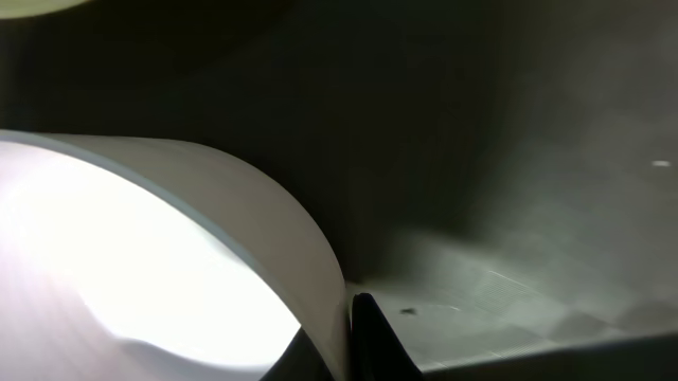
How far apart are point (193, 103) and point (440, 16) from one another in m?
0.069

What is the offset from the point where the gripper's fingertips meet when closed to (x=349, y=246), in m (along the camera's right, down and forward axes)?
(0.003, -0.017, 0.008)

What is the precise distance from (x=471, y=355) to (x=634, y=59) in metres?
0.091

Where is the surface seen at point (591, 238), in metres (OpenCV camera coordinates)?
(0.066, 0.012, 0.089)

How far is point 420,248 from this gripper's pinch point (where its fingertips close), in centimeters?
2.9

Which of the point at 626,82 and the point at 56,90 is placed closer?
the point at 626,82

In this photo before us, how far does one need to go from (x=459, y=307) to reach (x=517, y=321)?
0.017 meters

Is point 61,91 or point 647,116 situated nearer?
point 647,116

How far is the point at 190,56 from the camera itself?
93mm

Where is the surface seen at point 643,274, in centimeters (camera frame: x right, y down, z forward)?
(8.0, 2.2, 9.0)

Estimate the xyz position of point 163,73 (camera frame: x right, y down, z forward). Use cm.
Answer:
(-5.0, -3.3, 9.6)

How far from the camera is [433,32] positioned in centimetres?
8.0

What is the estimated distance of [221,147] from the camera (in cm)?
10.0

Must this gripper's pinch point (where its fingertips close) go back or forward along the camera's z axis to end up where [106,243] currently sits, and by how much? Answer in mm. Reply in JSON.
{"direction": "forward", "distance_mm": 20}

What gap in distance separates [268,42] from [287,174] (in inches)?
1.38

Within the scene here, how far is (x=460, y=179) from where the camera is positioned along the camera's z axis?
0.296 ft

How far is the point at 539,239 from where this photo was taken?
0.301 ft

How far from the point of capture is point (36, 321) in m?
0.116

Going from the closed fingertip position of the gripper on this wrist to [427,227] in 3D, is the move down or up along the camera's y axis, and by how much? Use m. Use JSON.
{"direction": "up", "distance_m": 0.024}

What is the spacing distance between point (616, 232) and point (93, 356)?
0.172 metres

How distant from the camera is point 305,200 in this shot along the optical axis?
101 millimetres

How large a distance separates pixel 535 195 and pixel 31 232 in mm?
153

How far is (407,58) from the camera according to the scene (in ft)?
0.272

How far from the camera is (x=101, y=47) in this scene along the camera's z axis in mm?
96
